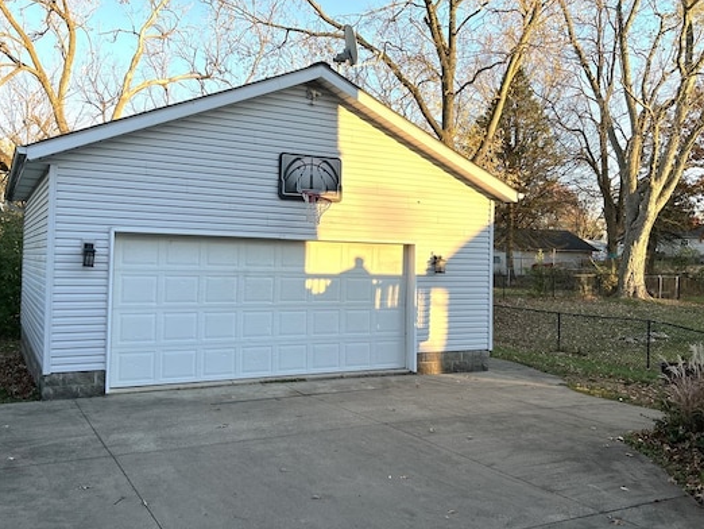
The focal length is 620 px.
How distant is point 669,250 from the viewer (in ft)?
146

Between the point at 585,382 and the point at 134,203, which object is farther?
the point at 585,382

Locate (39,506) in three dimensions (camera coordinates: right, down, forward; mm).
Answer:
(-2226, 1723, 4353)

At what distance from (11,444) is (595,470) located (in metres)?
5.40

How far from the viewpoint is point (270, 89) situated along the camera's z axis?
29.2ft

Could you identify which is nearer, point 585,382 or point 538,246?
point 585,382

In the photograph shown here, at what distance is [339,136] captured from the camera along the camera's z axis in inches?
380

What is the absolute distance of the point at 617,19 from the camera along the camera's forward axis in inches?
910

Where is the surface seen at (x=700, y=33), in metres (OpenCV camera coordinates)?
(12.29, -8.18, 22.02)

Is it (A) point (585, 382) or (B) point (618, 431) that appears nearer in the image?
(B) point (618, 431)

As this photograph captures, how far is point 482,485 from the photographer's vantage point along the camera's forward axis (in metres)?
5.08

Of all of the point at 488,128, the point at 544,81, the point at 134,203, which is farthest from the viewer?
the point at 544,81

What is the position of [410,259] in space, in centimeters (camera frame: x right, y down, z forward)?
(97, -8, 1035)

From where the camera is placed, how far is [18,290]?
13.8m

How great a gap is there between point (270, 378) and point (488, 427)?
3593 millimetres

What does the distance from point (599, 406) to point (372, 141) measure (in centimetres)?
511

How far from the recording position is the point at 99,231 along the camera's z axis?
7.97 m

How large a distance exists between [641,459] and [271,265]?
5535mm

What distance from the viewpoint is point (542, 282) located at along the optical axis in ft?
80.5

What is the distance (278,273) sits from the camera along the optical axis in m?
9.39

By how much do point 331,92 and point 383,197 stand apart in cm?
186

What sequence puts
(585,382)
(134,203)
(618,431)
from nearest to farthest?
(618,431) < (134,203) < (585,382)

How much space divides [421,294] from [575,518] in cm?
605
